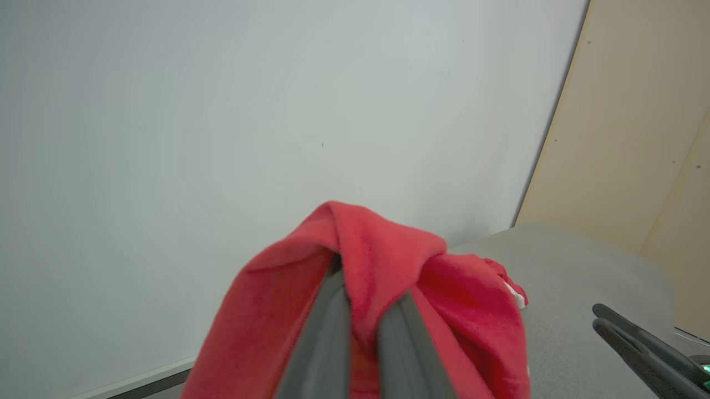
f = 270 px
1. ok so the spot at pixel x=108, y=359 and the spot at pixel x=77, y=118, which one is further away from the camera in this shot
the spot at pixel x=108, y=359
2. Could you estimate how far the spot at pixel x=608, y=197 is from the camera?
1185 mm
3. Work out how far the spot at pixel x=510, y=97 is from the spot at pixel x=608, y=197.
650 mm
